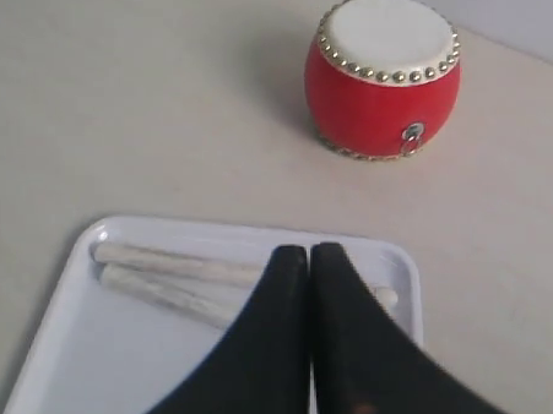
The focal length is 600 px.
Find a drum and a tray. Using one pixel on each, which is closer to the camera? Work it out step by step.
Drum: at (383, 69), depth ~ 47.7 cm
Tray: at (110, 353), depth ~ 41.3 cm
Depths: 41.3 < 47.7
Closer to the camera: tray
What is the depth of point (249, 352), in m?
0.079
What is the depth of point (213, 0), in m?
0.719
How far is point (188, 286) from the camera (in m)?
0.451
